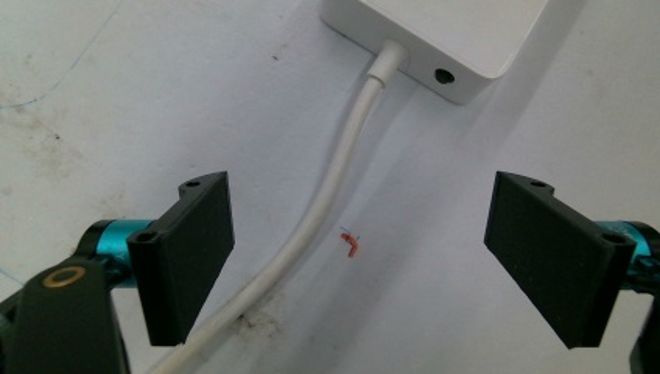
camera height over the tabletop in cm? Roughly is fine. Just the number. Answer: 15
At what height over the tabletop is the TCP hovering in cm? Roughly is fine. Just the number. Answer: 4
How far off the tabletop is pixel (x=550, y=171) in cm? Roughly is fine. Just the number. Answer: 0
